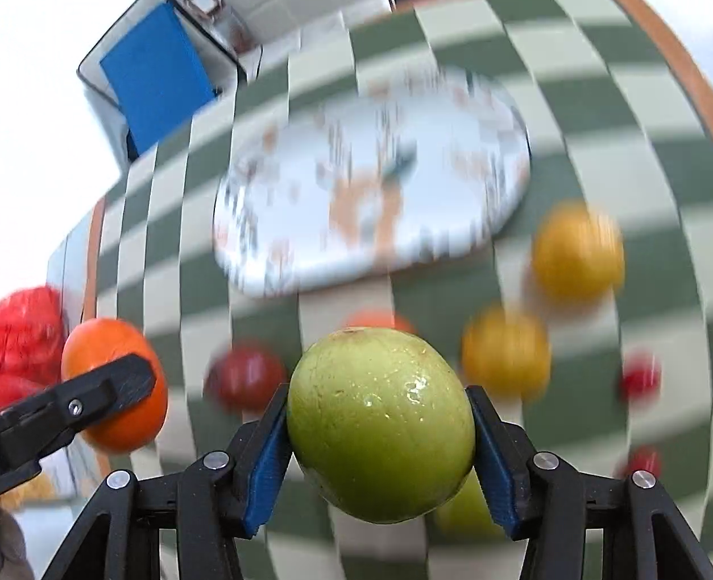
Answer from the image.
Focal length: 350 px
How far does the camera sit from the point at [518, 566] (centimetres)? Roughly is fine. Tell me briefly.
From the lens, the point at [518, 566] is about 19 cm away.
Work out how far the point at [368, 538] is from the point at [522, 353]. [centimetres] Roughly is fine. Tell me briefly.
A string stretched from the point at [368, 538] to the point at [522, 353] would measure 20 cm.
What's the z-distance of the point at [331, 179] from the camera (centimetres)? Roughly is fine. Tell me briefly.
Along the camera's viewing axis, the point at [331, 179] is 29 cm out.
Is the point at [111, 247] in excess of 23 cm from the lens? True or false?
true
